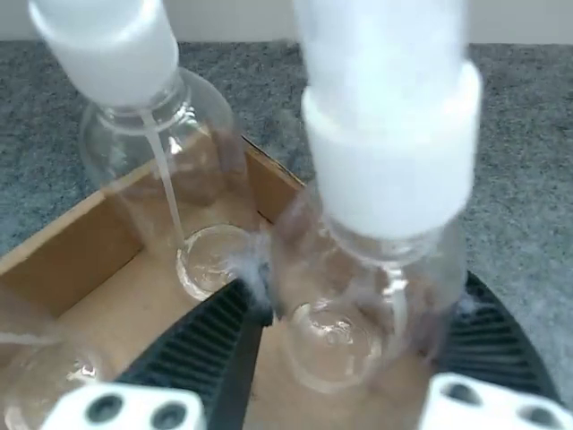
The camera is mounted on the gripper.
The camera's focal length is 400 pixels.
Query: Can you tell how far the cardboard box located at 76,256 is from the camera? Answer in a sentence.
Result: Seen from the camera, the cardboard box located at 76,256 lies at a depth of 155mm.
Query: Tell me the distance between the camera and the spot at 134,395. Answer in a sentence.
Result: As far as I can tell, the spot at 134,395 is 75mm from the camera.
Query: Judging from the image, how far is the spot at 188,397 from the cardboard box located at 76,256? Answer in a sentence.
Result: The cardboard box located at 76,256 lies at a distance from the spot at 188,397 of about 102mm.
